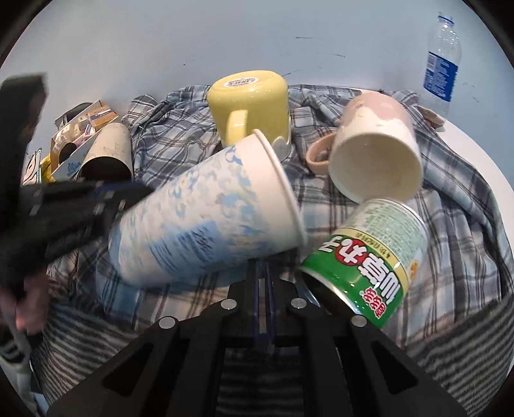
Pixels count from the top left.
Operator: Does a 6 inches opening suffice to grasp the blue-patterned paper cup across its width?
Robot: Yes
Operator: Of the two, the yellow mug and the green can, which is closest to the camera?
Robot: The green can
